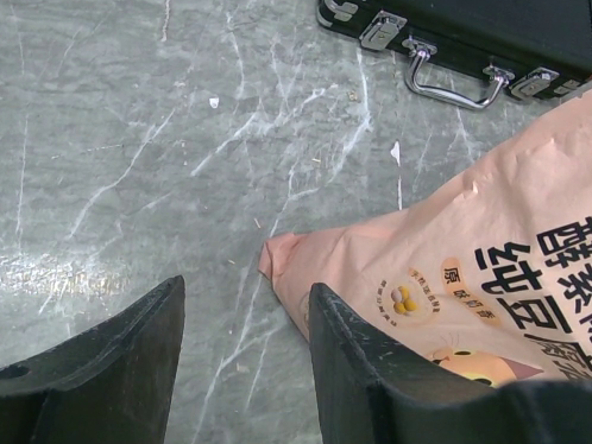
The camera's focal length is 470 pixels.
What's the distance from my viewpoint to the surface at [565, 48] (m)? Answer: The depth is 0.478 m.
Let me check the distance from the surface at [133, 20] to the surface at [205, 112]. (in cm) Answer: 9.6 cm or so.
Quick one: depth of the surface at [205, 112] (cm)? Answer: 38.4 cm from the camera.
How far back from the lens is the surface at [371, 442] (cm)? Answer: Estimated at 6.5 cm.
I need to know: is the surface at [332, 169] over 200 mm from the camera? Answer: Yep
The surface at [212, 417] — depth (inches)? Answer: About 12.9 in.
